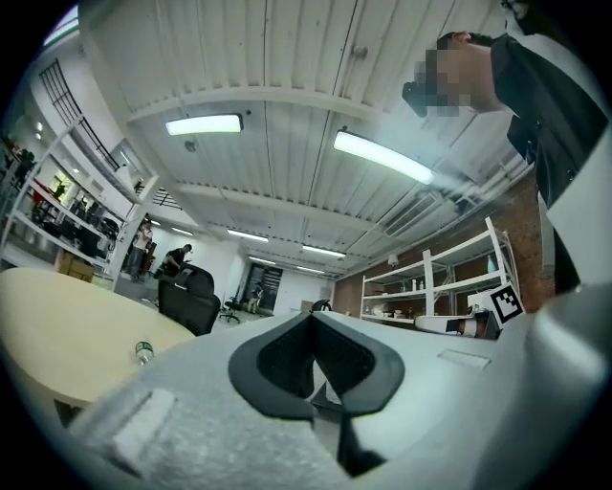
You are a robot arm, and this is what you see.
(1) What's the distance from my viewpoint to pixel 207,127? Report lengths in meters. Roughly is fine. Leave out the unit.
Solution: 1.15
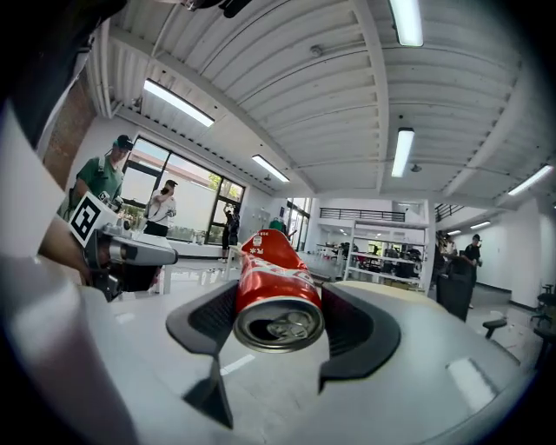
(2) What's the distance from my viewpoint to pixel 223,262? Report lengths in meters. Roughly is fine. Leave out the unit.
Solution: 3.37
